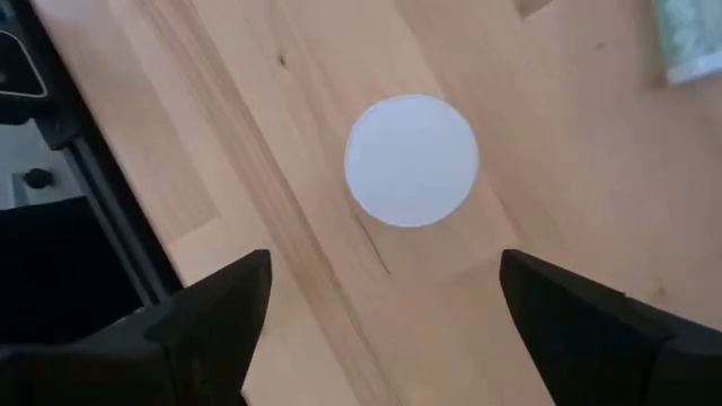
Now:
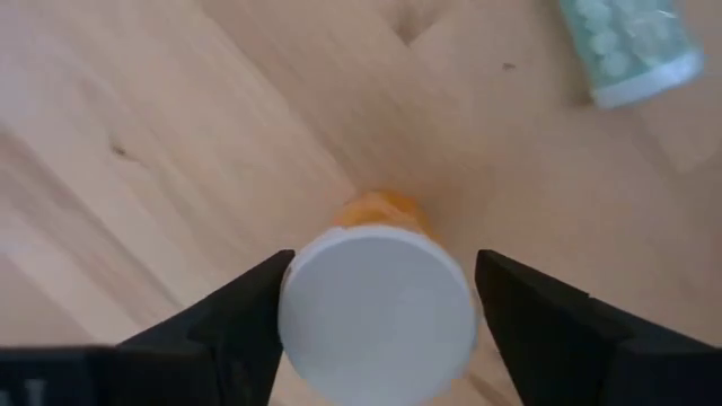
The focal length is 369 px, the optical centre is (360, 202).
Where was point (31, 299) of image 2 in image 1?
[179, 166]
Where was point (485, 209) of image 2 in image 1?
[558, 158]
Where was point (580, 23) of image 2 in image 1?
[668, 16]
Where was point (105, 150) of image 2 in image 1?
[272, 60]
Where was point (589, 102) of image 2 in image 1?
[664, 84]
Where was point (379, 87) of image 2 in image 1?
[494, 47]
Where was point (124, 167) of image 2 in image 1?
[282, 75]
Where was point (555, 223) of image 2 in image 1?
[615, 182]
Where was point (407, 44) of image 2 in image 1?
[523, 19]
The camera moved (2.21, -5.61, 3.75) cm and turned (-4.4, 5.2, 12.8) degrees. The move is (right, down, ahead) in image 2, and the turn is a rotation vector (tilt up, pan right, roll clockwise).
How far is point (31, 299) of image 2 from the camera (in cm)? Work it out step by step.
Same point in image 1: (179, 166)
Lens distortion: small
Without the rotation = (179, 166) rotated by (4.4, -5.2, -12.8) degrees = (127, 182)
Shift in y = 182 - 299 = -117 px
Pixels from centre = 182 - 202 = -20 px
Depth = (focal length × move down - pixels from centre × move ahead) / shift = (369 × (-5.61) - (-20) × 3.75) / (-117) = (-2070.09 - (-75)) / (-117) = -1995.09 / (-117) = 17.1 cm
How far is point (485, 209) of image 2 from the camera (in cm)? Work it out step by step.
Same point in image 1: (558, 158)
Lens distortion: small
Without the rotation = (558, 158) rotated by (4.4, -5.2, -12.8) degrees = (503, 93)
Shift in y = 93 - 209 = -116 px
Pixels from centre = 93 - 202 = -109 px
Depth = (focal length × move down - pixels from centre × move ahead) / shift = (369 × (-5.61) - (-109) × 3.75) / (-116) = (-2070.09 - (-408.75)) / (-116) = -1661.34 / (-116) = 14.3 cm
